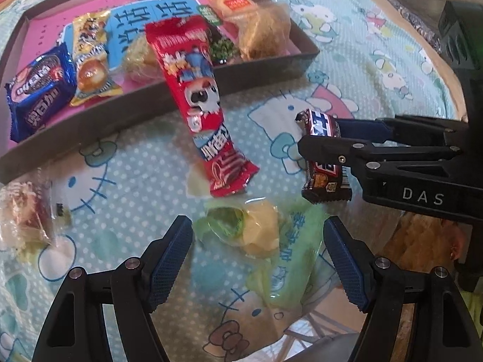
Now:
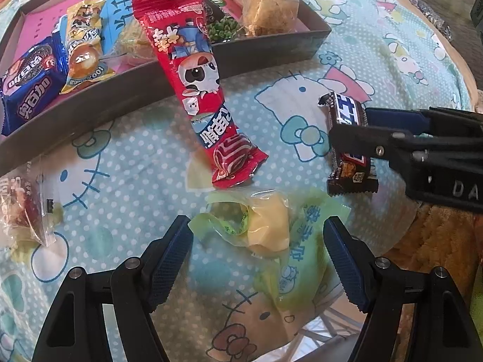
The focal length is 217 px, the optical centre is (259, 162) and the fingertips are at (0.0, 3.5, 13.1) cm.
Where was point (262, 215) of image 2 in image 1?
[256, 218]
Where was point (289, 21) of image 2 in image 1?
[280, 43]
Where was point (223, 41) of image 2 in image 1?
[220, 62]
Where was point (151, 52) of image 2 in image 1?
[155, 71]
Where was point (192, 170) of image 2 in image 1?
[192, 179]
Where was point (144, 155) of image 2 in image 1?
[148, 165]
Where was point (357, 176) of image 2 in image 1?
[330, 186]
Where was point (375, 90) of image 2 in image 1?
[359, 107]
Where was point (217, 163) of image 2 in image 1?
[215, 174]
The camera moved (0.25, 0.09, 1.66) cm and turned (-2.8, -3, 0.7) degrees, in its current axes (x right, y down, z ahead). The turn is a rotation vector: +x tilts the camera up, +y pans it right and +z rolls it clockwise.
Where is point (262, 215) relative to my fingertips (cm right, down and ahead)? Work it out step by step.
Match in image 1: (256, 218)
Lens distortion: small
Corrected for the turn = (256, 218) rotated by (2.8, 3, -0.7) degrees = (268, 207)
Parallax in y = 207 − 215 = -8 px, too small to triangulate
Estimated depth ≈ 10.1 cm
Right of the camera = (x − centre x) × depth ÷ focal length = (262 − 259) × 10.1 ÷ 217 = 0.1 cm
Down from the camera = (y − centre y) × depth ÷ focal length = (215 − 162) × 10.1 ÷ 217 = 2.5 cm
Offset = (right, down, depth) − fingertips = (0.1, 2.5, 10.1) − (0.0, 3.5, 13.1) = (0.1, -1.0, -3.0) cm
Would the fingertips close on that exact spot? maybe
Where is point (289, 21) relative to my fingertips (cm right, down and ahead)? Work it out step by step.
Match in image 1: (280, 43)
Lens distortion: too large to triangulate
Estimated depth ≈ 14.5 cm
Right of the camera ≈ 2.3 cm
Down from the camera ≈ -11.2 cm
Offset = (right, down, depth) − fingertips = (2.3, -11.2, 14.5) − (0.0, 3.5, 13.1) = (2.3, -14.7, 1.4) cm
Would the fingertips close on that exact spot? no
